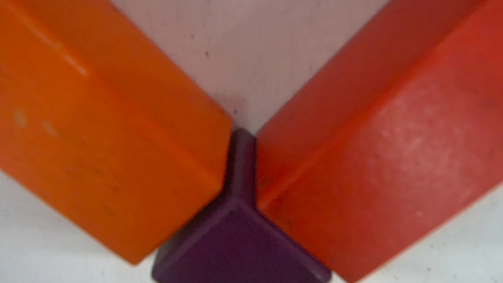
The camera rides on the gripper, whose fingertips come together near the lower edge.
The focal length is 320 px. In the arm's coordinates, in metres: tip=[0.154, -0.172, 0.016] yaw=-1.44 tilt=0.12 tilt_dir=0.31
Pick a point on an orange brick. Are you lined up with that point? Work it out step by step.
Orange brick: at (51, 93)
Where the gripper would land: (241, 276)
Error right in the image ≈ -0.032 m
Error up in the image ≈ 0.062 m
Image right, in the arm's axes = (cos(yaw), sin(yaw)) = (cos(-1.44), sin(-1.44)) = (0.130, -0.991)
Image up, in the arm's axes = (-sin(yaw), cos(yaw)) = (0.991, 0.130)
Move = error right × image right + error up × image up = -0.032 × (0.130, -0.991) + 0.062 × (0.991, 0.130) = (0.057, 0.040) m
Target = tip + move = (0.154, -0.172) + (0.057, 0.040) = (0.211, -0.132) m
Length of the move = √(0.057² + 0.040²) = 0.070 m
Lined up (within 0.02 m)? 0.070 ≥ 0.02, so no
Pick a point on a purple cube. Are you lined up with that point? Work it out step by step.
Purple cube: at (239, 270)
Where the gripper would land: (241, 276)
Error right in the image ≈ 0.000 m
Error up in the image ≈ 0.025 m
Image right, in the arm's axes = (cos(yaw), sin(yaw)) = (cos(-1.44), sin(-1.44)) = (0.130, -0.991)
Image up, in the arm's axes = (-sin(yaw), cos(yaw)) = (0.991, 0.130)
Move = error right × image right + error up × image up = 0.000 × (0.130, -0.991) + 0.025 × (0.991, 0.130) = (0.025, 0.003) m
Target = tip + move = (0.154, -0.172) + (0.025, 0.003) = (0.179, -0.169) m
Length of the move = √(0.025² + 0.003²) = 0.025 m
Lined up (within 0.02 m)? 0.025 ≥ 0.02, so no
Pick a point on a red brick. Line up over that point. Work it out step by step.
Red brick: at (439, 122)
Where the gripper would land: (241, 276)
Error right in the image ≈ 0.035 m
Error up in the image ≈ 0.057 m
Image right, in the arm's axes = (cos(yaw), sin(yaw)) = (cos(-1.44), sin(-1.44)) = (0.130, -0.991)
Image up, in the arm's axes = (-sin(yaw), cos(yaw)) = (0.991, 0.130)
Move = error right × image right + error up × image up = 0.035 × (0.130, -0.991) + 0.057 × (0.991, 0.130) = (0.061, -0.027) m
Target = tip + move = (0.154, -0.172) + (0.061, -0.027) = (0.215, -0.199) m
Length of the move = √(0.061² + (-0.027)²) = 0.067 m
Lined up already (within 0.02 m)? 0.067 ≥ 0.02, so no
